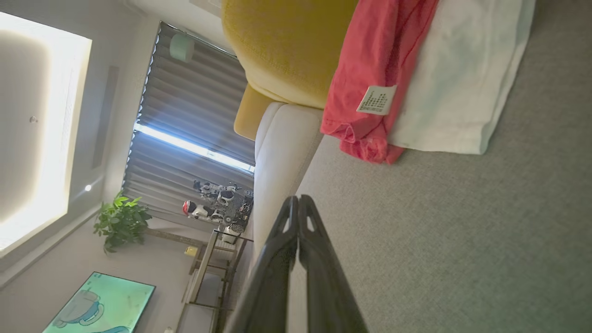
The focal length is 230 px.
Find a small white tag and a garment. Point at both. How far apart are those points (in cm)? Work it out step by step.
Small white tag: pixel (375, 104), depth: about 19.3 cm
Garment: pixel (473, 46), depth: about 15.3 cm
Difference in the image plane: about 6.3 cm
Depth difference = 19.3 - 15.3 = 4.0 cm
Distance = sqrt(difference in the image plane^2 + depth difference^2) = sqrt(6.3^2 + 4.0^2) = 7.5 cm
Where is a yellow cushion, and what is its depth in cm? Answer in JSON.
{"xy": [284, 33], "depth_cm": 49.1}
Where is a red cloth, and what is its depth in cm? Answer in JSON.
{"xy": [389, 26], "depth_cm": 17.4}
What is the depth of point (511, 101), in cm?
13.6
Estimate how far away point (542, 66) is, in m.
0.12
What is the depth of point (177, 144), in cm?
365.0
